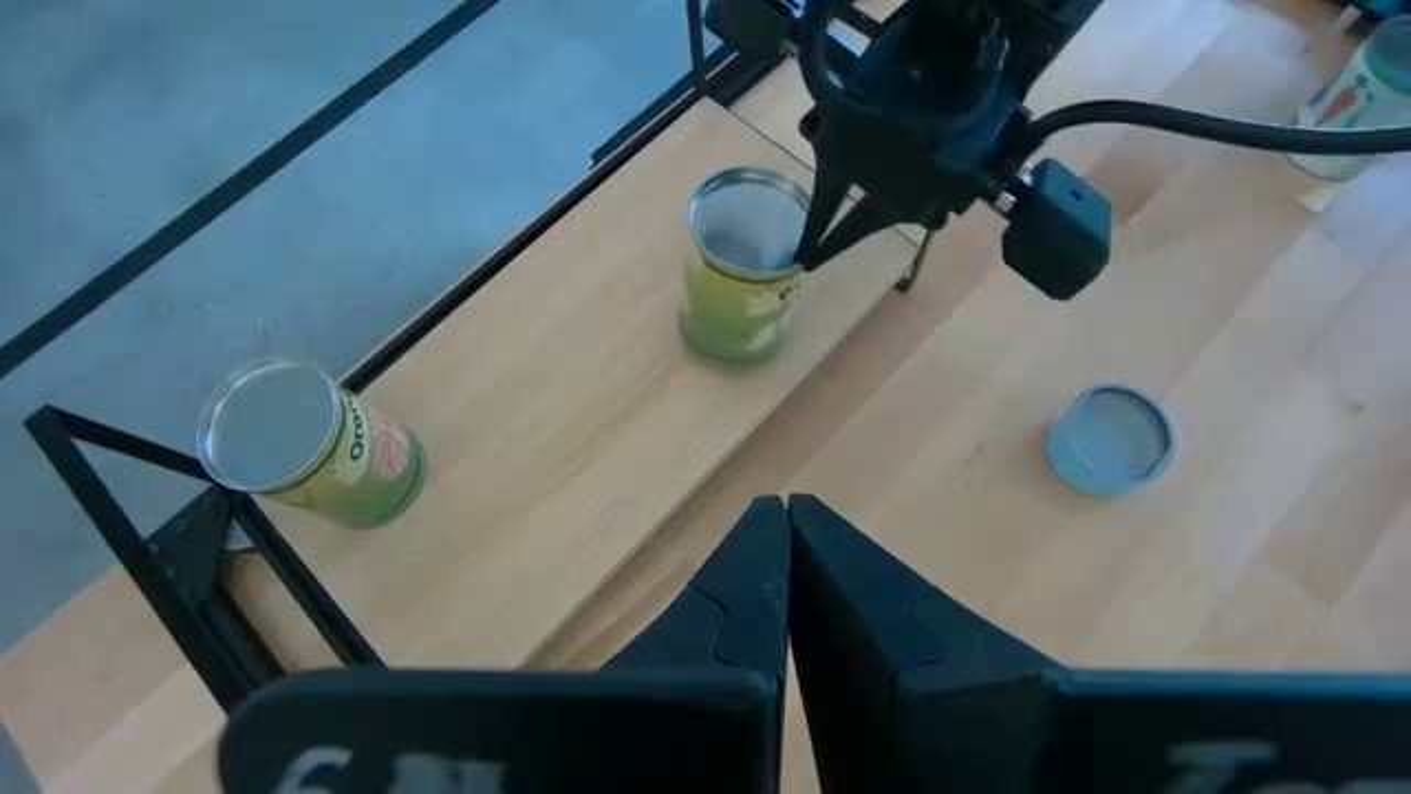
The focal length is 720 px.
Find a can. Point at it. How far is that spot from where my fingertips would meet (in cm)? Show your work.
Where the fingertips would meet: pixel (777, 529), depth ≈ 11.0 cm
Can: pixel (296, 442), depth ≈ 34.0 cm
Forward = object depth - fingertip depth = 34.0 - 11.0 = 23.0 cm
Right of the fingertips ≈ -20.9 cm
Down from the fingertips ≈ -0.1 cm
Straight-line distance = √(forward² + right² + down²) = √(23.0² + (-20.9)² + (-0.1)²) = 31.1 cm
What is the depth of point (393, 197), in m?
1.603
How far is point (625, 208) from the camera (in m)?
0.490
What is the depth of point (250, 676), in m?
0.416
